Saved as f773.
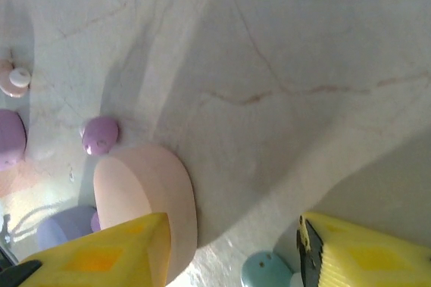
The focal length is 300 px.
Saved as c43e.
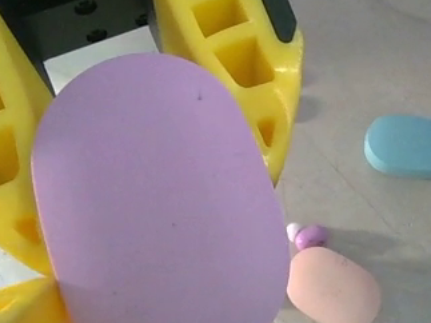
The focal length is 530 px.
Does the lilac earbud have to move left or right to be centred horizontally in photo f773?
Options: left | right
right
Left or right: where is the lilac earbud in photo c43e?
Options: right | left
right
